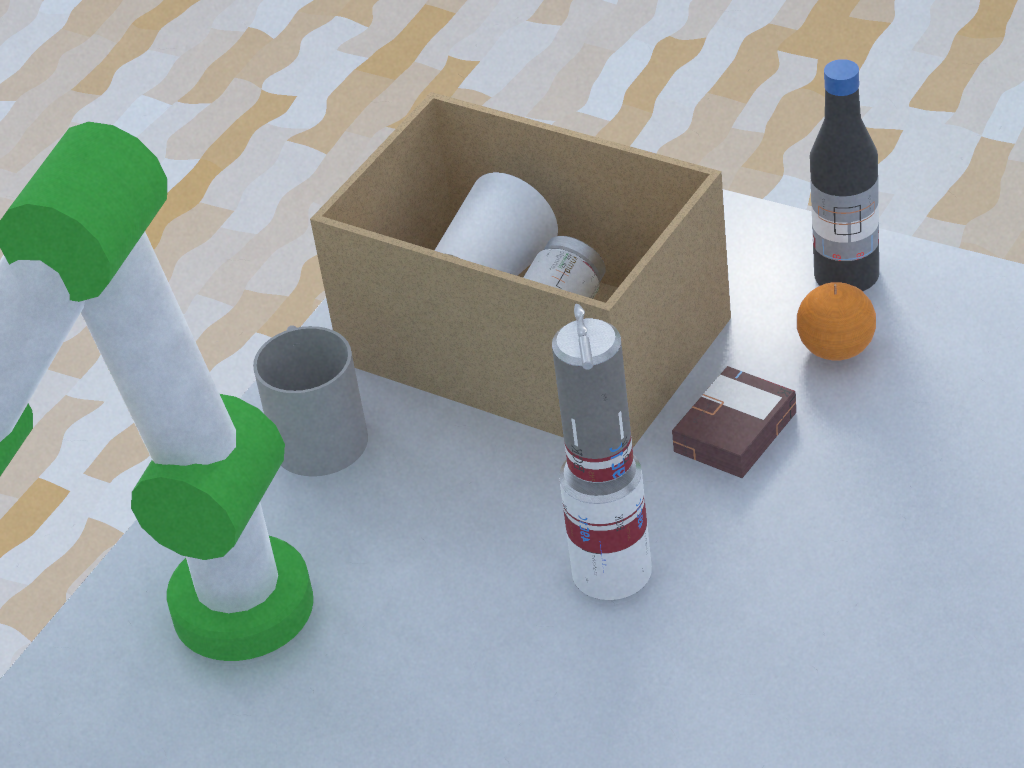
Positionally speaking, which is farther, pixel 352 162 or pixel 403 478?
pixel 352 162

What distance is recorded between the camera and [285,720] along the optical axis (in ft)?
6.765

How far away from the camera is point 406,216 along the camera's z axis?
2.386m

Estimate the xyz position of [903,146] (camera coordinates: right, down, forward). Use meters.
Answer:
(0.556, -0.338, 3.677)

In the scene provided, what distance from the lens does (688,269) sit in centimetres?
224.2

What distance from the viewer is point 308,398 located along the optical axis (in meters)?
2.202

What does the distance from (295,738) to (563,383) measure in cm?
35.7

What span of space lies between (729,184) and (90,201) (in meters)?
1.924

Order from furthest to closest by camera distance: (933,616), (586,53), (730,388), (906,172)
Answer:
(586,53), (906,172), (730,388), (933,616)

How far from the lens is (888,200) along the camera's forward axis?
3592 millimetres

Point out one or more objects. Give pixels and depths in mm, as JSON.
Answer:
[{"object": "can", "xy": [607, 533], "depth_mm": 2060}, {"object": "cup", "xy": [500, 224], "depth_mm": 2297}]

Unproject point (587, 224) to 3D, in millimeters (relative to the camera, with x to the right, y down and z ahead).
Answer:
(69, -146, 2368)

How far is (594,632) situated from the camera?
82.50 inches

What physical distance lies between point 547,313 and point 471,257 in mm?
137

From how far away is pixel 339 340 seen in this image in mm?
2247

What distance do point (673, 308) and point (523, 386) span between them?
14.7 centimetres

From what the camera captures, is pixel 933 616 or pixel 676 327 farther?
pixel 676 327

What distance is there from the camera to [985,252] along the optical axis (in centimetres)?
349.0
